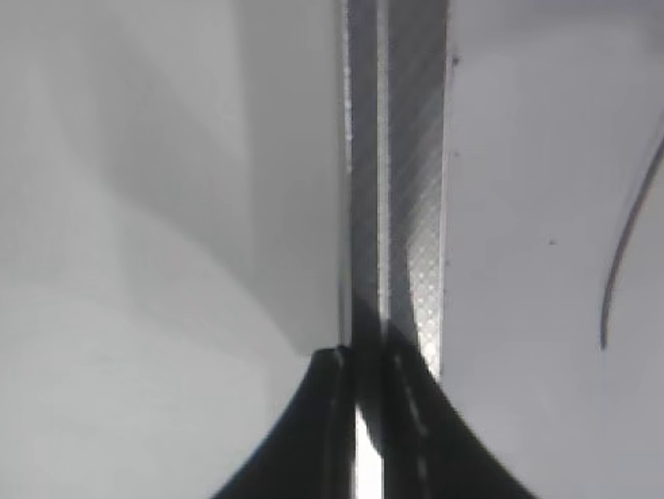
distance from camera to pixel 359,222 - 11.0 centimeters
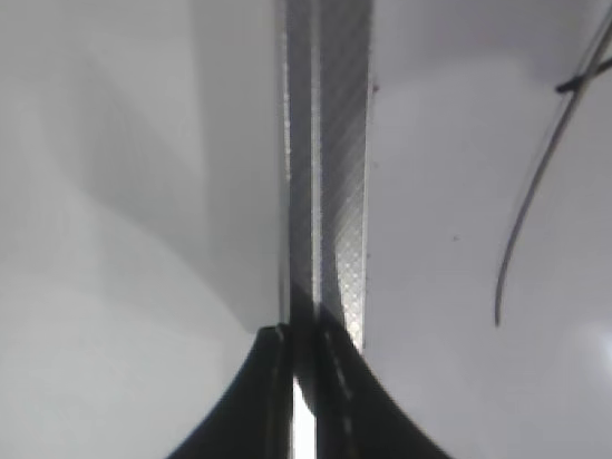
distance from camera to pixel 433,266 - 12.2 centimeters
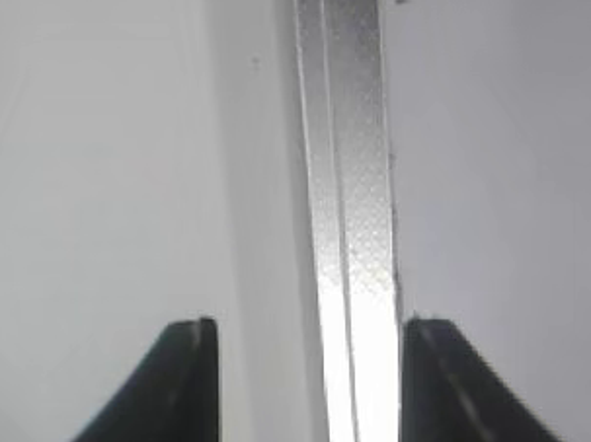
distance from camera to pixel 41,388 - 24.0 centimeters
